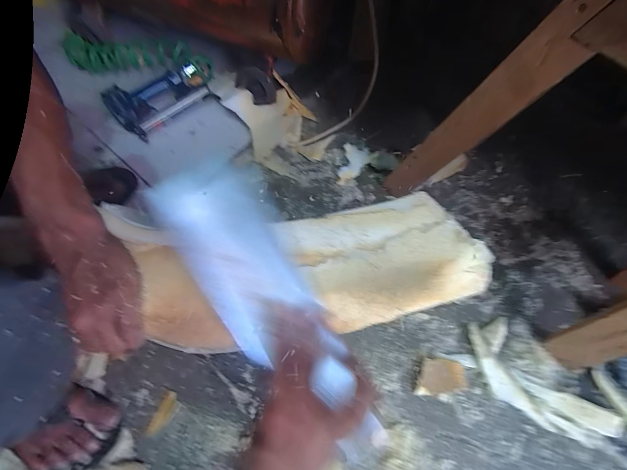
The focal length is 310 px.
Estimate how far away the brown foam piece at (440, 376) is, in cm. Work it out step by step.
Endpoints: (416, 380), (467, 380)
True size ≈ 8.4 cm
Size in pixels = 467 - 416 = 51 px
Depth = focal length × true size / size in pixels = 310 × 8.4 / 51 = 51.1 cm
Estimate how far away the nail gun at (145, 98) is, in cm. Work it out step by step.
Endpoints: (117, 122), (195, 63)
True size ≈ 22.2 cm
Size in pixels = √((195 - 117)² + (122 - 63)²) = 98 px
Depth = focal length × true size / size in pixels = 310 × 22.2 / 98 = 70.2 cm
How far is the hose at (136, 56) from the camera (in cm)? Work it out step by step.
Endpoints: (63, 51), (212, 64)
True size ≈ 36.3 cm
Size in pixels = √((212 - 63)² + (64 - 51)²) = 150 px
Depth = focal length × true size / size in pixels = 310 × 36.3 / 150 = 75.0 cm
